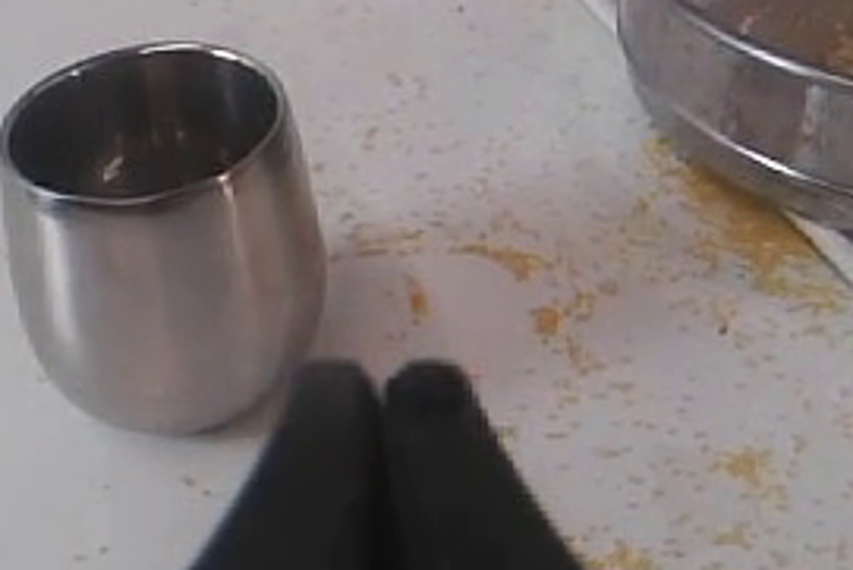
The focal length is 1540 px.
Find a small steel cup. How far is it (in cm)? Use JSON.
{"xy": [162, 225], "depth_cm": 33.2}
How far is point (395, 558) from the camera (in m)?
0.090
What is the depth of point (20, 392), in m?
0.387
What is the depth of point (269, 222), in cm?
34.9
